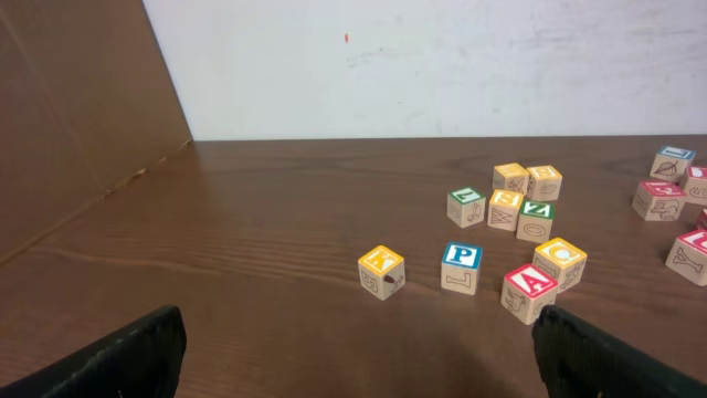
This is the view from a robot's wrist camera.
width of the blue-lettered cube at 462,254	2.9 centimeters.
